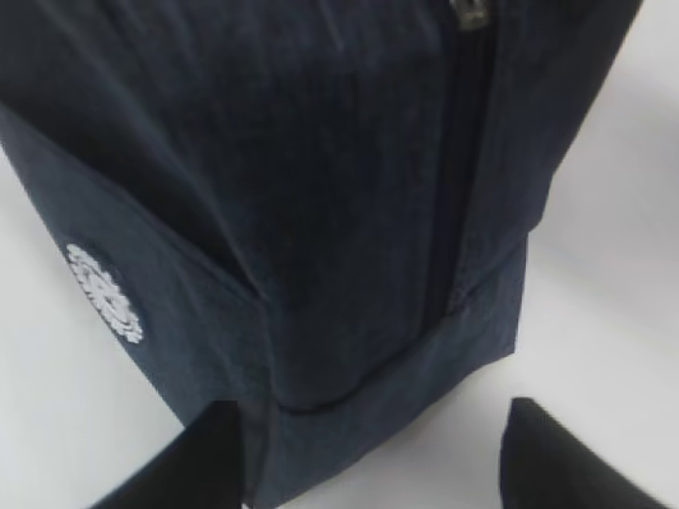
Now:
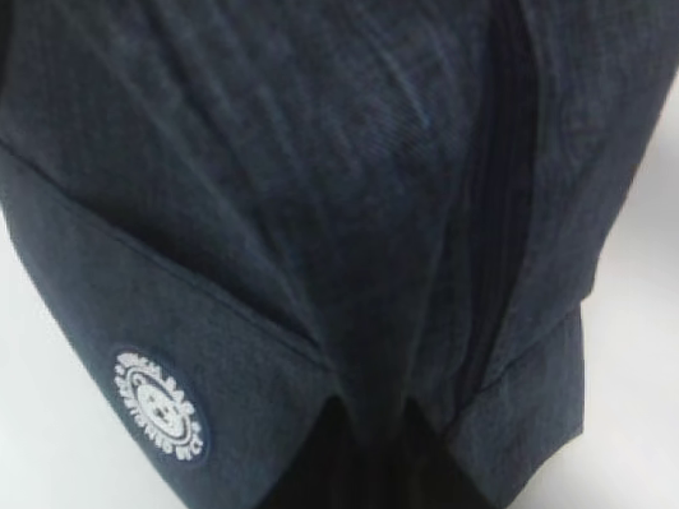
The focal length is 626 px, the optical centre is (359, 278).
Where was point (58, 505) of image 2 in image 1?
[95, 434]
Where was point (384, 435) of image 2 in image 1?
on the gripper
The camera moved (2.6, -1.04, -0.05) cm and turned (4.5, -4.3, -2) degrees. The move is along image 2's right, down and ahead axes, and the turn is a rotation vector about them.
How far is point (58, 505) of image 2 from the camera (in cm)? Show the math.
Match in image 1: (95, 434)
Lens distortion: small
Without the rotation = (95, 434) rotated by (-4.5, 4.3, 2) degrees = (138, 474)
Parallax in x = 138 - 58 = 80 px
Pixels from centre = 138 - 359 = -221 px
Depth = (focal length * move right - pixels from centre * move ahead) / parallax = (626 * 2.6 - (-221) * (-0.05)) / 80 = (1627.6 - 11.05) / 80 = 1616.55 / 80 = 20.2 cm
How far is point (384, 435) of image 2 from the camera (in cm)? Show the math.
Match in image 1: it moves with the camera, so can't triangulate
Depth by eye ~ 9.9 cm
